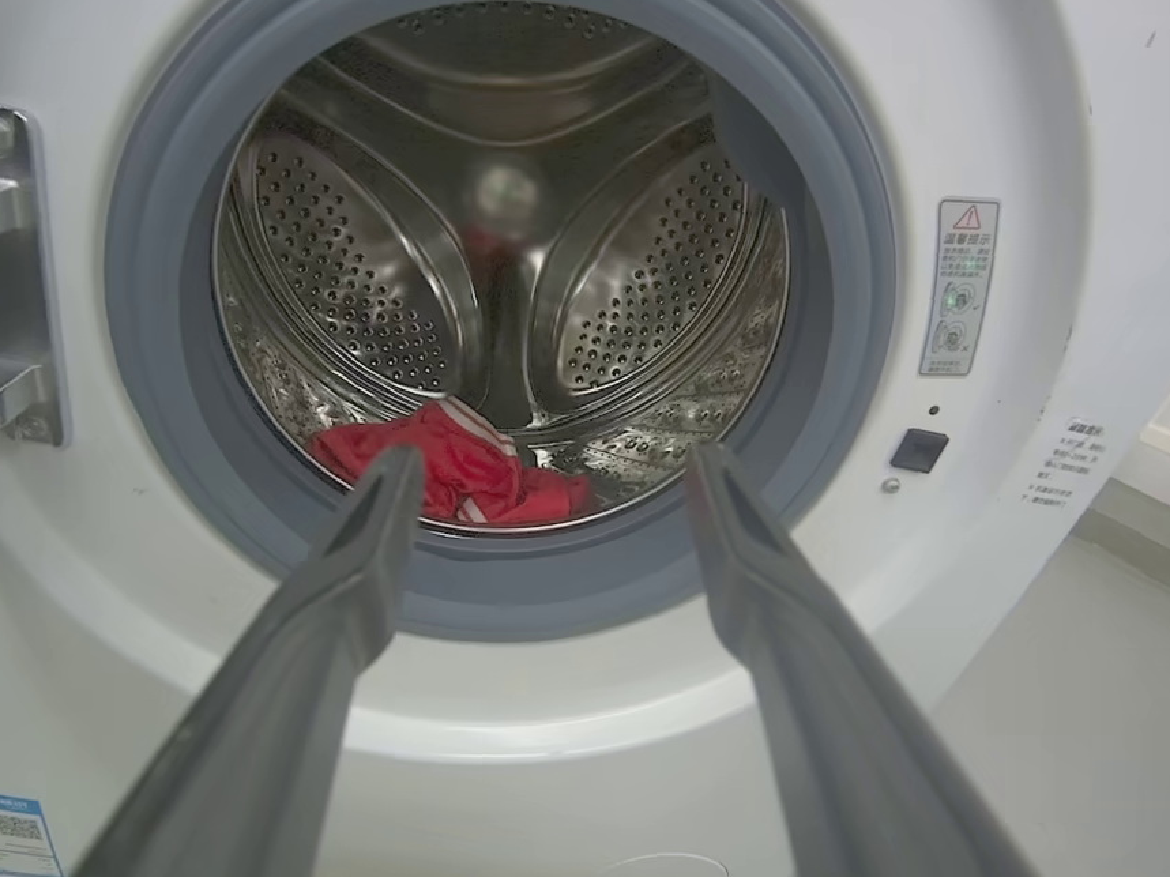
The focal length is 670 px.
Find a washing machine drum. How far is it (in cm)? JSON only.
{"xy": [506, 218], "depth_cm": 63.8}
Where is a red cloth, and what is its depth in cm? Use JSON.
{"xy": [481, 486], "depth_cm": 51.4}
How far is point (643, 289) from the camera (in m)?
0.684
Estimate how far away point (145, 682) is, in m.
0.355
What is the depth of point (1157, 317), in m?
0.287
